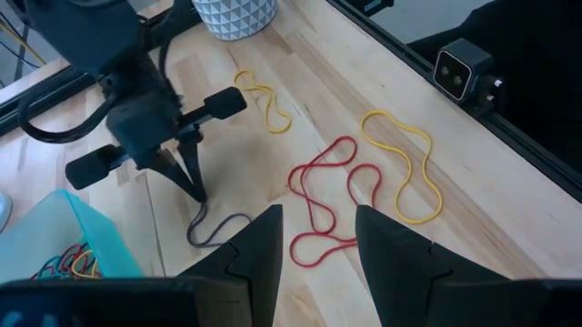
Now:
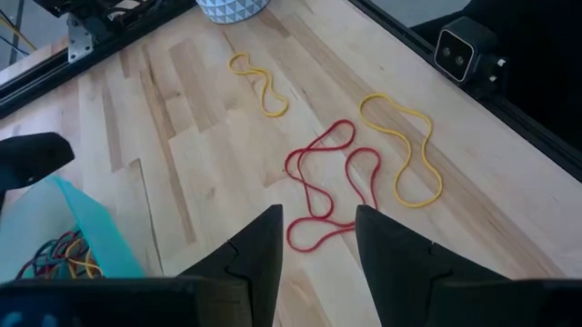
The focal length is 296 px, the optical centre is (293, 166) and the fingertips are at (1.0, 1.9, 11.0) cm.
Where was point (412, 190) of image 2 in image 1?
[412, 206]
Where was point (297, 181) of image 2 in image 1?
[300, 196]
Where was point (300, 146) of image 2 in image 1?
[303, 162]
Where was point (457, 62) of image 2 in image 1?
[456, 81]
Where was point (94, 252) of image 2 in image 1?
[100, 264]
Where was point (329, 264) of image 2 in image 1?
[332, 279]
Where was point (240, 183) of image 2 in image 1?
[244, 198]
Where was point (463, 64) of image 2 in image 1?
[461, 84]
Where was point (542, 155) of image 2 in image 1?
[537, 172]
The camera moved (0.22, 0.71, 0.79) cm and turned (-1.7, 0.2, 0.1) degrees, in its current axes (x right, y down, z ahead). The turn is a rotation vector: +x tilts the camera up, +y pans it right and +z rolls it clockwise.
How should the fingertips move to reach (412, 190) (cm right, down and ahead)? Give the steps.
Same point in image 1: (412, 206)
Lens distortion: small
Corrected for the turn = (412, 206) rotated by (1.7, -0.2, -0.1) degrees = (410, 197)
Disparity in y = 197 − 190 = 7 px, too small to triangulate
Depth by eye ≈ 26.8 cm
Right of the camera = (x − centre x) × depth ÷ focal length = (412 − 293) × 26.8 ÷ 296 = 10.8 cm
Down from the camera = (y − centre y) × depth ÷ focal length = (190 − 166) × 26.8 ÷ 296 = 2.2 cm
Offset = (right, down, depth) − fingertips = (10.8, 2.2, 26.8) − (1.0, 1.9, 11.0) = (9.8, 0.3, 15.8) cm
Between the fingers? no
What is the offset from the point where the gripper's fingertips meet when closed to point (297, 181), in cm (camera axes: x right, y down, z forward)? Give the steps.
Same point in image 1: (300, 196)
Lens distortion: small
Corrected for the turn = (300, 196) rotated by (1.7, -0.2, -0.1) degrees = (299, 187)
Disparity in y = 187 − 181 = 6 px, too small to triangulate
Depth by eye ≈ 30.6 cm
Right of the camera = (x − centre x) × depth ÷ focal length = (297 − 293) × 30.6 ÷ 296 = 0.4 cm
Down from the camera = (y − centre y) × depth ÷ focal length = (181 − 166) × 30.6 ÷ 296 = 1.6 cm
Offset = (right, down, depth) − fingertips = (0.4, 1.6, 30.6) − (1.0, 1.9, 11.0) = (-0.6, -0.3, 19.6) cm
Between the fingers? no
